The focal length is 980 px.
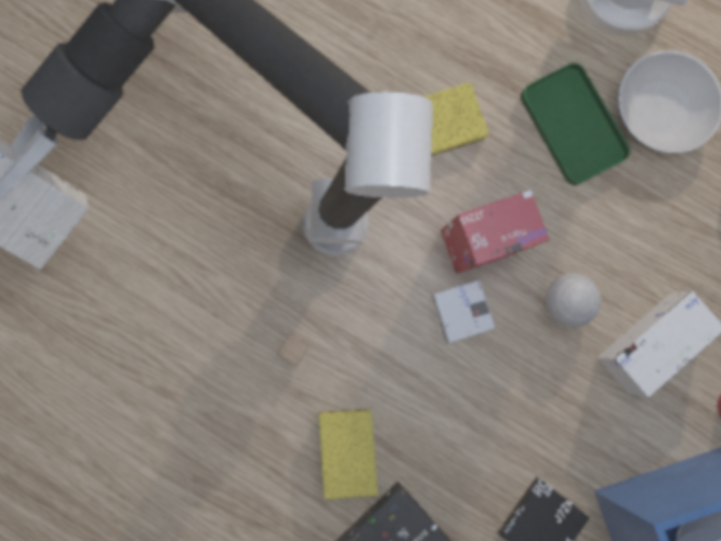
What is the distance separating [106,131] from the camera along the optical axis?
1.248 metres

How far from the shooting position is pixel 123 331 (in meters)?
1.233

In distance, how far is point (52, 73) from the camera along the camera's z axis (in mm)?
894

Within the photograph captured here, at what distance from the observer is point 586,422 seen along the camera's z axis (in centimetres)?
125.1

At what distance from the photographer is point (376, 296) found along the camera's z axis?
1.250 metres

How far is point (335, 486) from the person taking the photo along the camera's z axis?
1195 millimetres

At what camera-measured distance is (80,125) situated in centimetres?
91.8

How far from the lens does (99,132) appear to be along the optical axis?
4.092ft

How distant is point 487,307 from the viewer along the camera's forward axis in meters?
1.221
